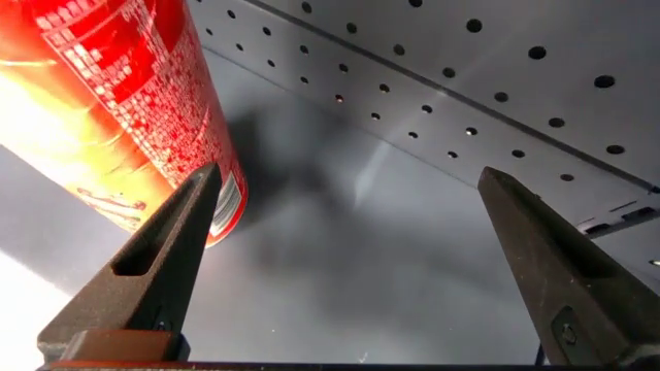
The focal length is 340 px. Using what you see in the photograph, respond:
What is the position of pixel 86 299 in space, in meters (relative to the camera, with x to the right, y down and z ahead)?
(-0.050, 0.024, 0.069)

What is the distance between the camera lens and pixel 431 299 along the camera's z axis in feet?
0.643

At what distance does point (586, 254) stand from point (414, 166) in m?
0.143

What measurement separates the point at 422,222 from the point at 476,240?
0.125 feet

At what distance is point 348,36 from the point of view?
176 mm

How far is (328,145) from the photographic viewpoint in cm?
22.7

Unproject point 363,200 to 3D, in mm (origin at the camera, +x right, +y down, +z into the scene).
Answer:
(22, 10, 213)

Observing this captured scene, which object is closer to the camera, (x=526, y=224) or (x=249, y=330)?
(x=526, y=224)

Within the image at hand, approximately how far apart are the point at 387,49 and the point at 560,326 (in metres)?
0.137

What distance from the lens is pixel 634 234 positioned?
17.2 cm

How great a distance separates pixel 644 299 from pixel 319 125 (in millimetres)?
189

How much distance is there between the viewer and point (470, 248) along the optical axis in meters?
0.212

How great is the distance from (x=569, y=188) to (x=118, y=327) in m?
0.198

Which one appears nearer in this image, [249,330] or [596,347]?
[596,347]

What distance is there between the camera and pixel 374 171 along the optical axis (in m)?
0.219

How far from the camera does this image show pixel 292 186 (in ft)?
0.713

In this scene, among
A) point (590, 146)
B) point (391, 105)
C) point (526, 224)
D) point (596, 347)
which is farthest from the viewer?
point (391, 105)

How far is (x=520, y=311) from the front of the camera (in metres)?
0.198

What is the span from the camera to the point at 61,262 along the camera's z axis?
0.649 ft

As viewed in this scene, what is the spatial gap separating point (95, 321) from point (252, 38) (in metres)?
0.196

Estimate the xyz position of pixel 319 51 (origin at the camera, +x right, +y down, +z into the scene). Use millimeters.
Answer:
(-5, -77, 194)

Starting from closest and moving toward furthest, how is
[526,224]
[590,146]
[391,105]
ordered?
[526,224] < [590,146] < [391,105]
